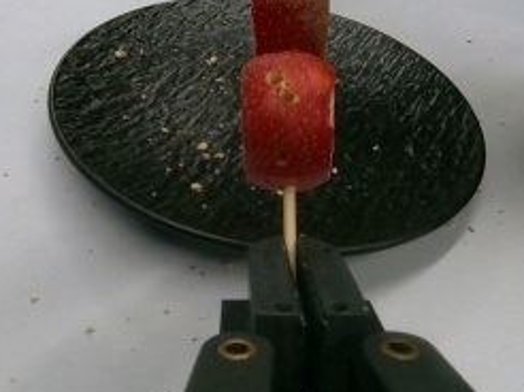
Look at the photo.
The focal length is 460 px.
How wide is the red fruit chunk at <286, 77> from the gripper's point of view? A rough figure will do. Don't use digits.
=> Two centimetres.
Please estimate the real-world length of the red fruit chunk at <286, 77>, taking its longest visible dimension. A rough figure will do. Don't use digits.
=> Three centimetres.
